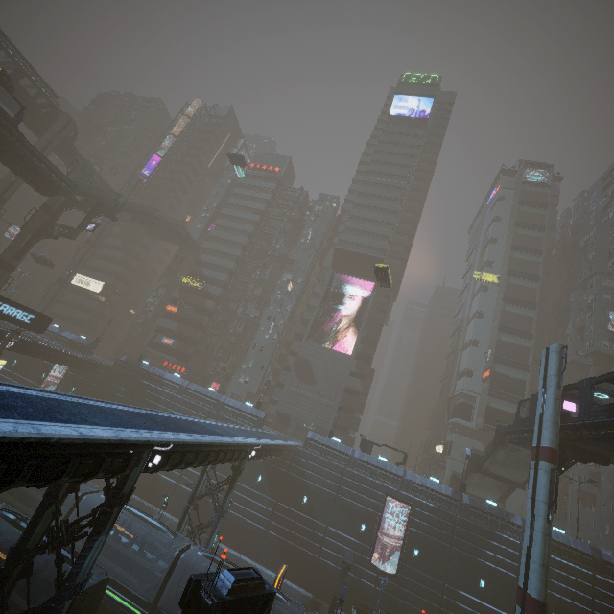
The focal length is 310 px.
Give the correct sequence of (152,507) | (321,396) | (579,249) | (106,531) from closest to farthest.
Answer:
1. (106,531)
2. (152,507)
3. (321,396)
4. (579,249)

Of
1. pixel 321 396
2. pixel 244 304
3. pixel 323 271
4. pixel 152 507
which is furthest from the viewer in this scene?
pixel 323 271

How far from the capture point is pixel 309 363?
51656 millimetres

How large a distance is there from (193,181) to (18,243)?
47.1 m

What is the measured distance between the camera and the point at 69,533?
12.0 meters

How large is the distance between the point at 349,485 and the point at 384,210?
4675cm

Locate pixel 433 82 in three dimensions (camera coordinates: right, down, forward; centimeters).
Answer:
(2769, -4937, 6738)

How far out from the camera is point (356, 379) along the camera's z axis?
52406 mm

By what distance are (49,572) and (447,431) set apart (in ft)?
188

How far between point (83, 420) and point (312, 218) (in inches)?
2426

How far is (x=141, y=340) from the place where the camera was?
2333 inches

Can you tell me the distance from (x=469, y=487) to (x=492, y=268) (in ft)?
140

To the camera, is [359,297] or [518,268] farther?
[359,297]

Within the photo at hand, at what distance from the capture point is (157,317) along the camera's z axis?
201 feet

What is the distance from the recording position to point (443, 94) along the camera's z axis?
7850 centimetres

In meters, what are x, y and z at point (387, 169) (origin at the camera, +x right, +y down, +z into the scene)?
(16.41, -28.21, 62.91)

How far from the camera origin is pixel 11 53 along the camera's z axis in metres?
45.5

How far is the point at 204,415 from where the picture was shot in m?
39.5

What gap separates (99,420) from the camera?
1027cm

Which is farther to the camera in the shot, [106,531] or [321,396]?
[321,396]

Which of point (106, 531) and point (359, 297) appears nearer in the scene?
point (106, 531)

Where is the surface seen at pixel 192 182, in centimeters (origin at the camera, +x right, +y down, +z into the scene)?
(-2976, -3225, 7969)

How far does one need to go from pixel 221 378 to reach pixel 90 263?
42387 mm
